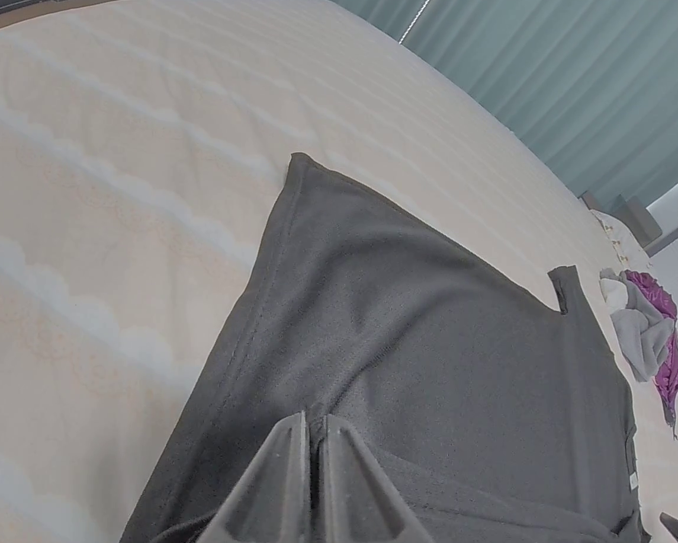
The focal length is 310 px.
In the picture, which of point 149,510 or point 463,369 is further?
point 463,369

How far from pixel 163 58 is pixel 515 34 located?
59.43 inches

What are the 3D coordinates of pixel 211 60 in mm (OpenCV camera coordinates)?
(-137, -231, 276)

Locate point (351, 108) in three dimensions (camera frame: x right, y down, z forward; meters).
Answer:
(0.018, -0.205, 0.361)

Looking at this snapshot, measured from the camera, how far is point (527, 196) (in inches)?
23.70

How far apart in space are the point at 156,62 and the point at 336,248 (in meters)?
0.258

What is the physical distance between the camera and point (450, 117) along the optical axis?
62.3 cm

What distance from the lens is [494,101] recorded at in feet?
4.201

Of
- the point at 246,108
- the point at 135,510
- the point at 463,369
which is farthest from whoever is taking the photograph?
the point at 246,108

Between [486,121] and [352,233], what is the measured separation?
3.128 feet

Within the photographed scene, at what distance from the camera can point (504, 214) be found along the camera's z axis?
43.9cm

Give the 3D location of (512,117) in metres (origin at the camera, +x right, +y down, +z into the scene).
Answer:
(0.867, -0.748, 1.311)

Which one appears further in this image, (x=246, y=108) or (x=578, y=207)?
(x=578, y=207)

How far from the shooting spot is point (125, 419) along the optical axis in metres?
0.100

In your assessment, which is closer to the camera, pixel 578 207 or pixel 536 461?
pixel 536 461

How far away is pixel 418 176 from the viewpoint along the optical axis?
345 millimetres

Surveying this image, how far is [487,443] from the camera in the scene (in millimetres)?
185

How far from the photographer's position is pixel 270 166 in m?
0.226

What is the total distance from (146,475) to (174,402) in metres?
0.033

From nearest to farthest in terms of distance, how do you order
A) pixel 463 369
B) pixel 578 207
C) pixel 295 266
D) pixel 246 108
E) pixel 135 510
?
pixel 135 510, pixel 295 266, pixel 463 369, pixel 246 108, pixel 578 207

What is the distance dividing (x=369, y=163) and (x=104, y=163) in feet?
0.772

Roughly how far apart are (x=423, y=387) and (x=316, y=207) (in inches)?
5.46

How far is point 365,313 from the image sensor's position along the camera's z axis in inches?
7.33
